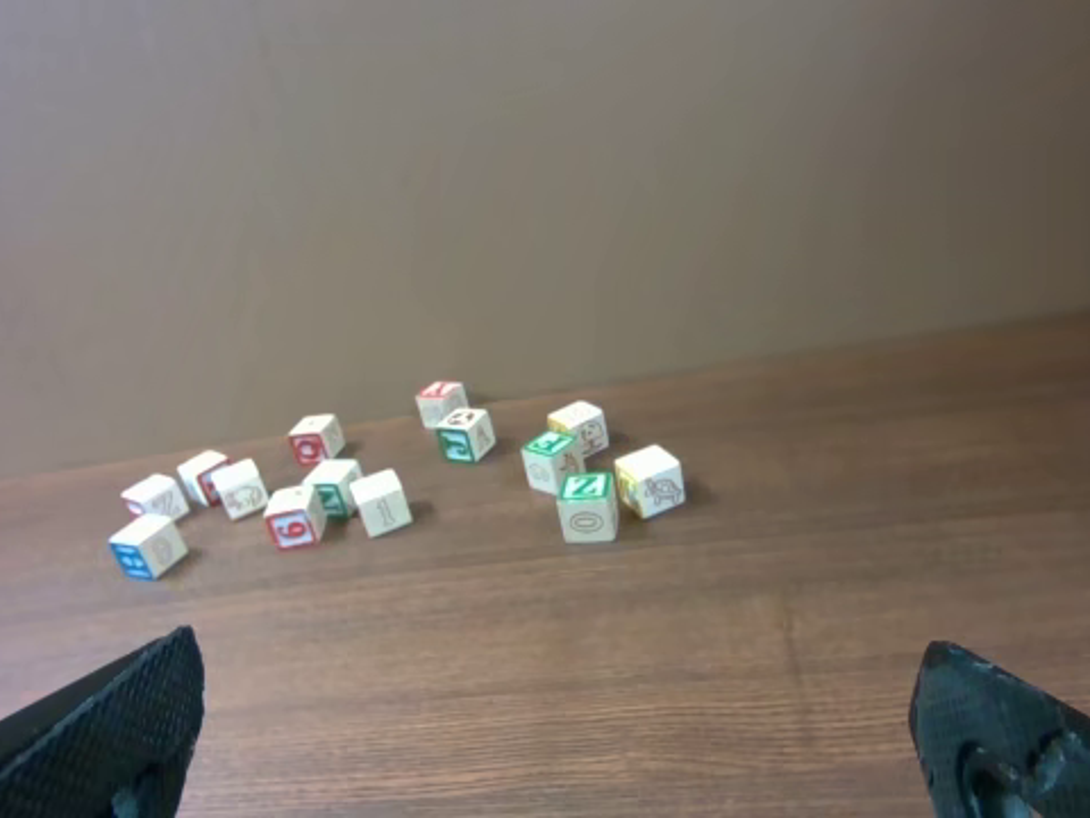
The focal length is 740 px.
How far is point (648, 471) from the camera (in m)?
0.437
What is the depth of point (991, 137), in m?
0.533
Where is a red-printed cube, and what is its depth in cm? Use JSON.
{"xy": [294, 521], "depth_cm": 48.6}
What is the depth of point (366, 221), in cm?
58.3
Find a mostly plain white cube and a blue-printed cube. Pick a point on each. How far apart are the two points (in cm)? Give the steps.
Mostly plain white cube: at (378, 503), depth ~ 47.8 cm
Blue-printed cube: at (144, 544), depth ~ 47.9 cm
Difference across the image ~ 15.7 cm
Depth difference = 47.9 - 47.8 = 0.1 cm
Straight-line distance = sqrt(difference across the image**2 + depth difference**2) = sqrt(15.7**2 + 0.1**2) = 15.7 cm
